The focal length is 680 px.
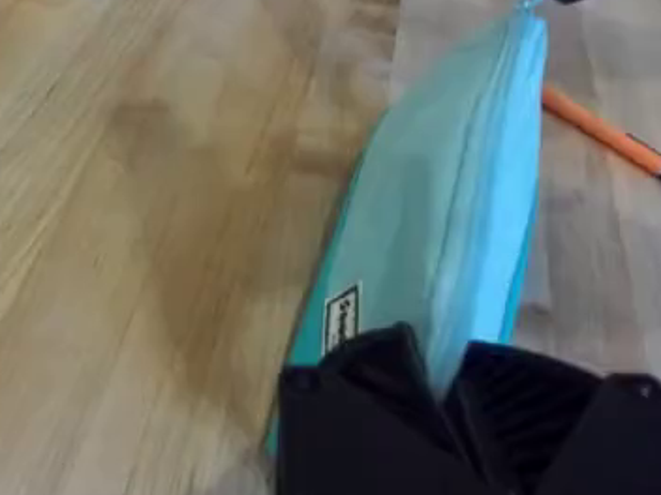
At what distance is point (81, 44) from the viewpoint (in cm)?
36.1

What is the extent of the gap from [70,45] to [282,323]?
7.75 inches

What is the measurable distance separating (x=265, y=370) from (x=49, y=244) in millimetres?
104

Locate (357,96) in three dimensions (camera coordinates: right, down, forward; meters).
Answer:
(0.015, -0.085, 0.397)

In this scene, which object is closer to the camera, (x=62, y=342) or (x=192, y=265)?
(x=62, y=342)

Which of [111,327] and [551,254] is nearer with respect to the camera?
[111,327]

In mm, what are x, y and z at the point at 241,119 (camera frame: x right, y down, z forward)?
(-47, -67, 357)

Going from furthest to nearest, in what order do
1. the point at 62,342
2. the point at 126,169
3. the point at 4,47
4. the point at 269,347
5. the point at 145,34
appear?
the point at 145,34 > the point at 4,47 > the point at 126,169 > the point at 269,347 > the point at 62,342

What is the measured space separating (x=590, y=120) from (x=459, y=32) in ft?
0.343

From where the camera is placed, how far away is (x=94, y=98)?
1.108 ft

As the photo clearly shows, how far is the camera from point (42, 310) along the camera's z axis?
25.5cm

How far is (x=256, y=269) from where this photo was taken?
297 millimetres

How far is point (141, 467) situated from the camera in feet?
0.748

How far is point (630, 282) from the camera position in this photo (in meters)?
0.358

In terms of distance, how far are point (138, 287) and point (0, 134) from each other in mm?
105

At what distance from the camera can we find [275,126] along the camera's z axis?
36.1 centimetres

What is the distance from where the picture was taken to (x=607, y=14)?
0.547 metres
